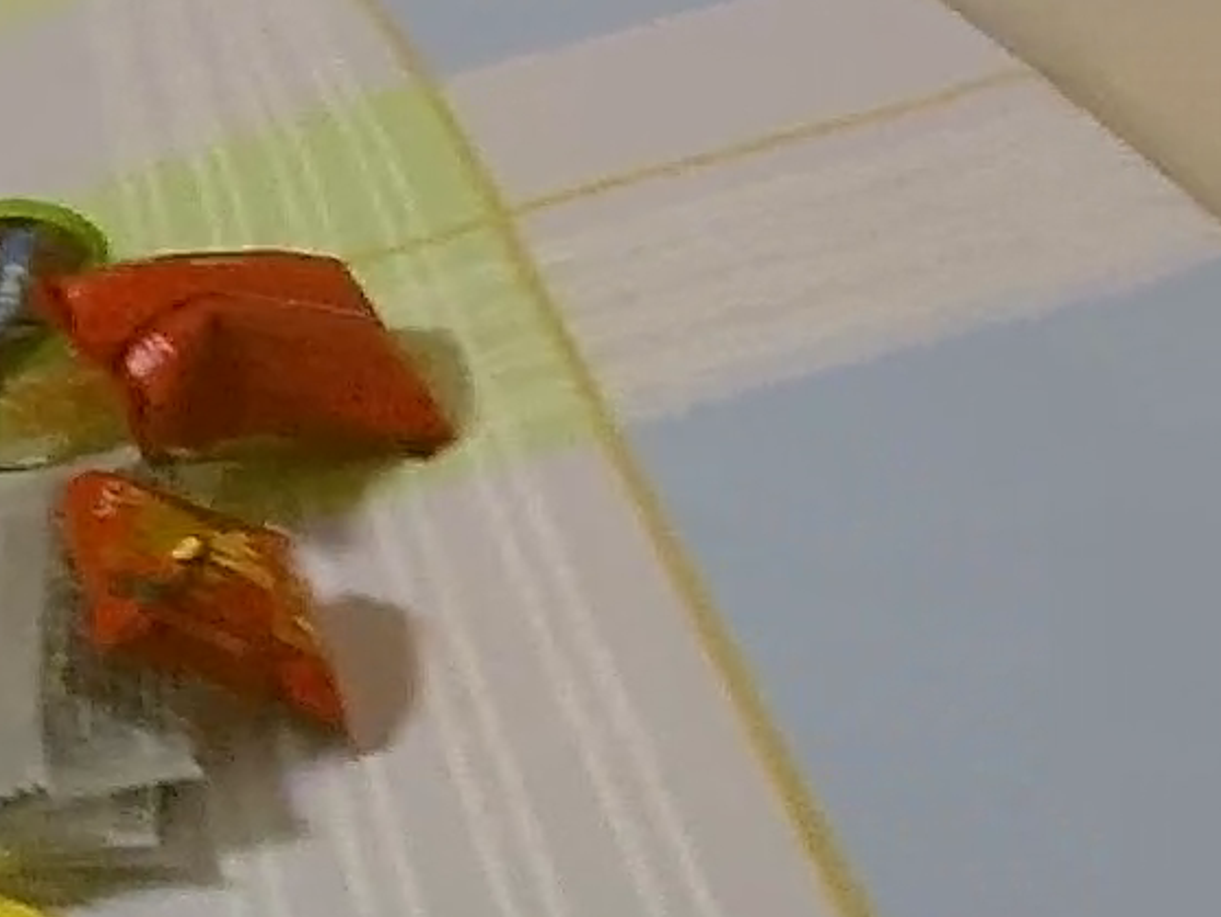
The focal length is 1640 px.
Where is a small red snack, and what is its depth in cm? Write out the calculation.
Position in the image: (184, 589)
Edge pixels: (182, 672), (234, 518)
Span in the image = √((234 − 182)² + (672 − 518)²) = 163 px
Physical span ≈ 2.2 cm
Depth = focal length × physical span ÷ span in the image = 1640 × 2.2 ÷ 163 = 22.1 cm
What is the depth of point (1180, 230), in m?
0.275
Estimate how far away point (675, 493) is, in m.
0.254
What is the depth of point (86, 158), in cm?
38.1
